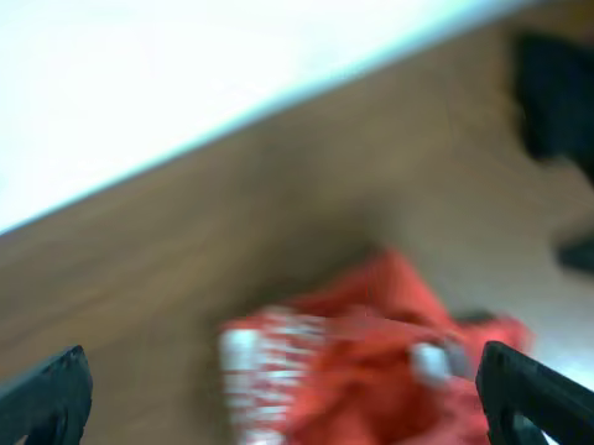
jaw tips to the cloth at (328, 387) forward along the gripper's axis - 18 centimetres
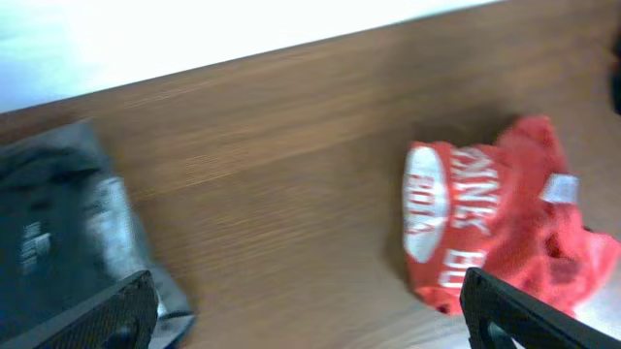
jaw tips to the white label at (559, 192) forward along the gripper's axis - 26 centimetres
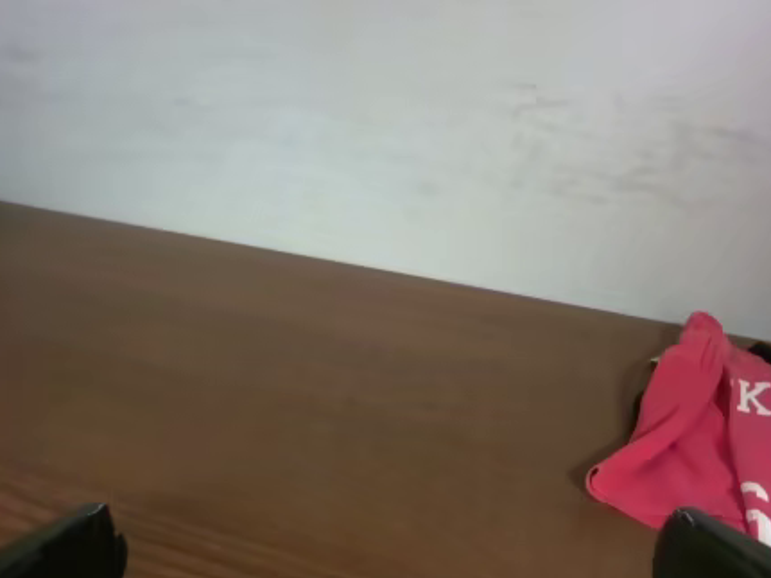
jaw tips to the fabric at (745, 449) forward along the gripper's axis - 23 centimetres
